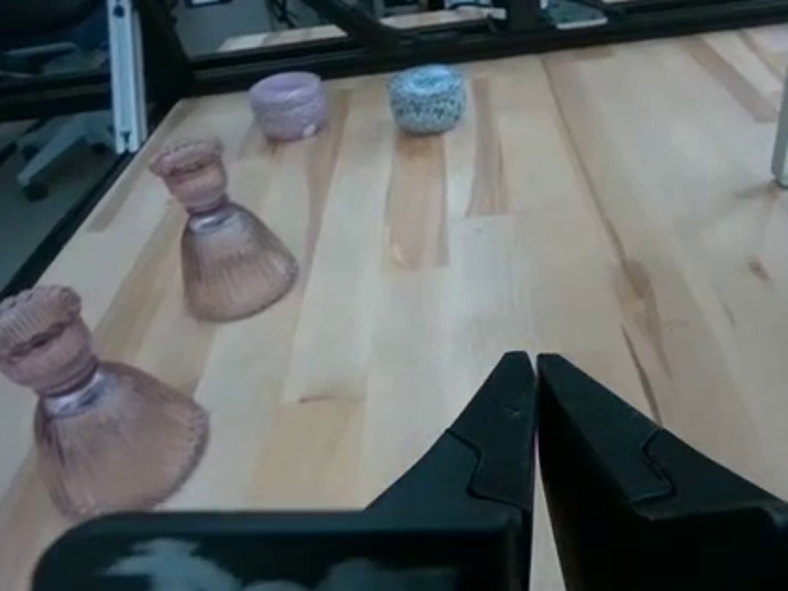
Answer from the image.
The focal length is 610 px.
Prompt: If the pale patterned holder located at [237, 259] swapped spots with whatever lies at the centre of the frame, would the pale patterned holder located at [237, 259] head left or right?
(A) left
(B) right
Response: B

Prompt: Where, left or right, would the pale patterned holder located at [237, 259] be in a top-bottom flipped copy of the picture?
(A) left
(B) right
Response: A

